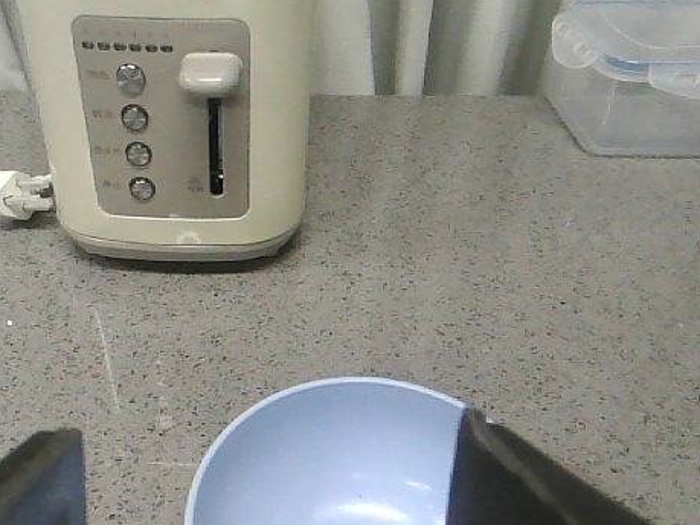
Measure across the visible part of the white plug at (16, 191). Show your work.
Physical span ≈ 3.0 cm
Edges: (16, 171), (16, 219)
Span in the image = 219 - 171 = 48 px
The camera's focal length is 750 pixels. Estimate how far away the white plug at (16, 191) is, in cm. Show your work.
Distance = focal length · physical span / span in the image = 750 · 3.0 / 48 = 46.9 cm
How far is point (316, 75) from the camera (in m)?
0.636
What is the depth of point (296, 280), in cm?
44.9
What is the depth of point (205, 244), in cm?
42.8
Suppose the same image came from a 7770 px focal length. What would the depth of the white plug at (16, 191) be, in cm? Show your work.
Distance = focal length · physical span / span in the image = 7770 · 3.0 / 48 = 485.6 cm
